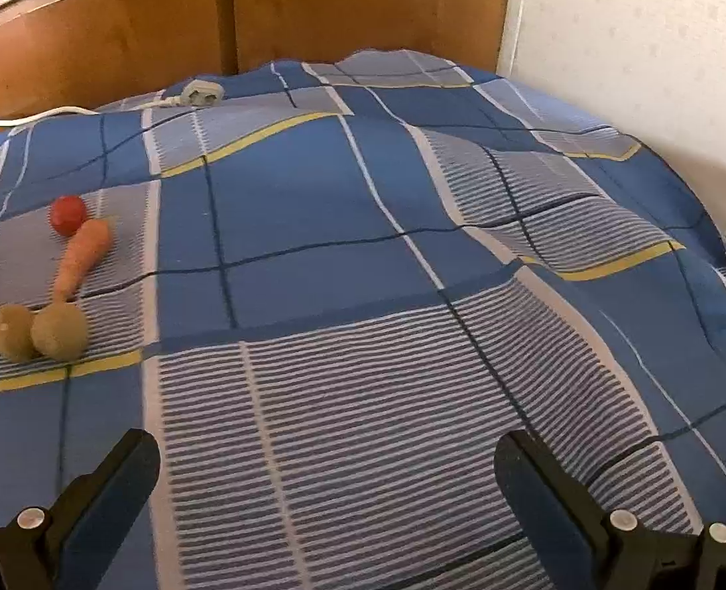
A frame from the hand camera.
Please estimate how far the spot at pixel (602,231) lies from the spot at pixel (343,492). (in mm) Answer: approximately 206 mm
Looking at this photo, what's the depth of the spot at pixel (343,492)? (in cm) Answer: approximately 11.9 cm
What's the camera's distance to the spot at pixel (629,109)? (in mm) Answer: approximately 368 mm
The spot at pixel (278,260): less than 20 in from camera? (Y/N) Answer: Y
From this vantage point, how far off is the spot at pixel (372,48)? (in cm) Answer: approximately 46.2 cm
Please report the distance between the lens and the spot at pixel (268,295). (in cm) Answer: approximately 17.9 cm
